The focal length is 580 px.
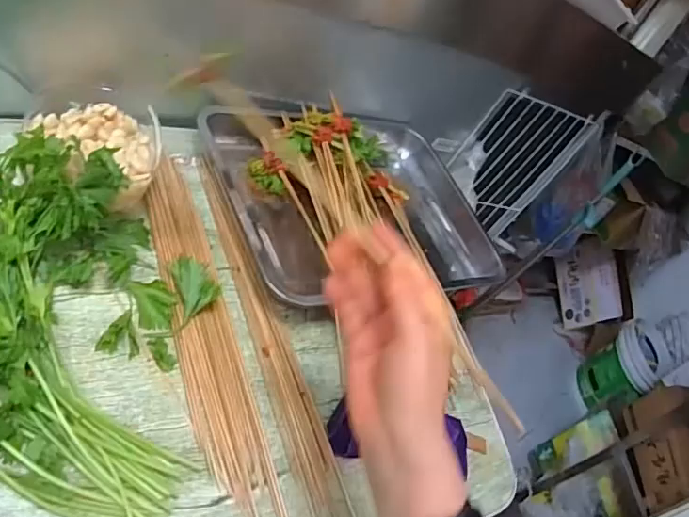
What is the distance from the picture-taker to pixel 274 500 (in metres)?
0.472

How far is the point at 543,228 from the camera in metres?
1.831

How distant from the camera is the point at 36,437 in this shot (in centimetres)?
37.9

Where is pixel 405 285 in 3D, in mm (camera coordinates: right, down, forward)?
(39, 17, 368)

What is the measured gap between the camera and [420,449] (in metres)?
0.346

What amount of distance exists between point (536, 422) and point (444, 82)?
136.6 cm

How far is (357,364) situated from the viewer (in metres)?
0.393

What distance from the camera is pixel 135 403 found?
45.7 centimetres

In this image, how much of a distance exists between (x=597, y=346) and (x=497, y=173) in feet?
4.895

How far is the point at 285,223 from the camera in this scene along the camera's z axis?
0.768m

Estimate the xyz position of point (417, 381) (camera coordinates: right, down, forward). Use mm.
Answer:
(47, 73, 350)

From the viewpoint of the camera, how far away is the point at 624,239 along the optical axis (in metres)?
2.080

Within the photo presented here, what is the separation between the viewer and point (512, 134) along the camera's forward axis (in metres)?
1.040

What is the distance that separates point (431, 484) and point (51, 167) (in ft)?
1.312

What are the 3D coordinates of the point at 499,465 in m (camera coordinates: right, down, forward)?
(0.196, 0.237, 0.646)
